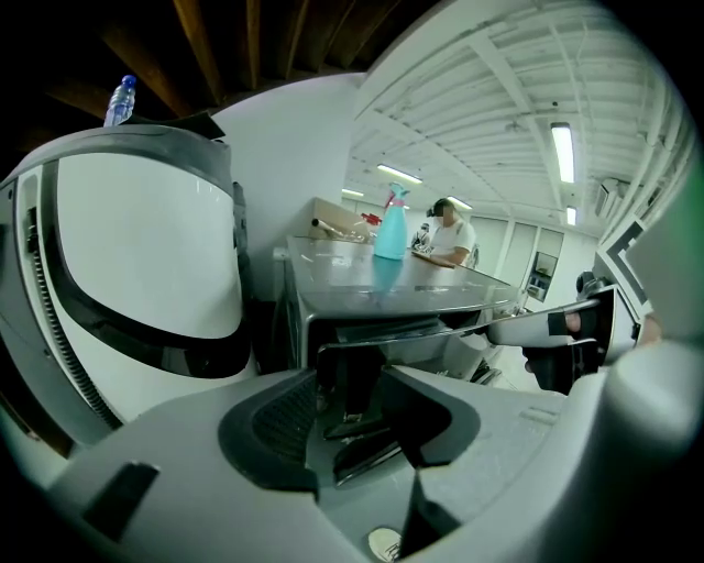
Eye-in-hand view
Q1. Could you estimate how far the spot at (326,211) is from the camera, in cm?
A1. 140.0

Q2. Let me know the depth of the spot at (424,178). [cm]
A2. 368.3

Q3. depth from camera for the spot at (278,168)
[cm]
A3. 115.3

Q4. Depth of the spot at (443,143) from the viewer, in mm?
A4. 2071

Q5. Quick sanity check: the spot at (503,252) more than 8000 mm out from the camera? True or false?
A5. False

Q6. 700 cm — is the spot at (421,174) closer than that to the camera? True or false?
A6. True

